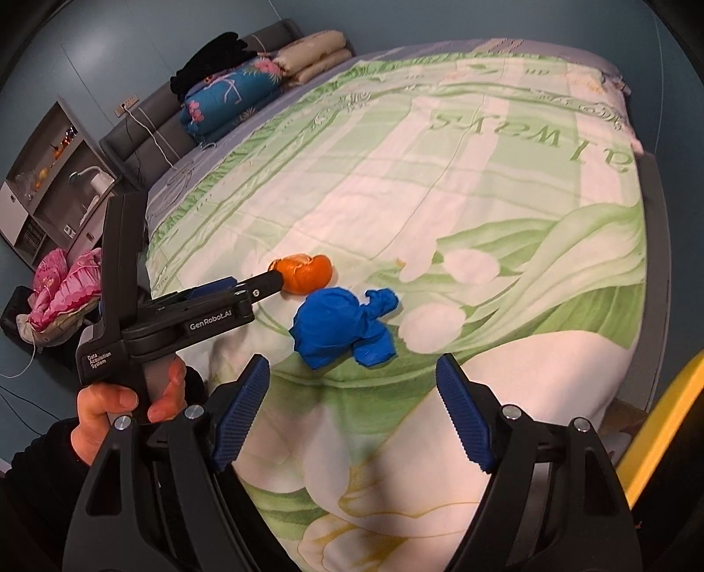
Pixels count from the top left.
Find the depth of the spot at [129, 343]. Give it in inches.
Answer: 4.4in.
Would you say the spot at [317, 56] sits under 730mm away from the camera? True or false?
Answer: False.
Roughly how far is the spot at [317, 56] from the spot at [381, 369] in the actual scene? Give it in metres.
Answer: 1.965m.
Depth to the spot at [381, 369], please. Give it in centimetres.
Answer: 19.9cm.
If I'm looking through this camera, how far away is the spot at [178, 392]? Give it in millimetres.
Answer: 154mm.
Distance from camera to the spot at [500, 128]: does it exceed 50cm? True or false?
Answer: False.
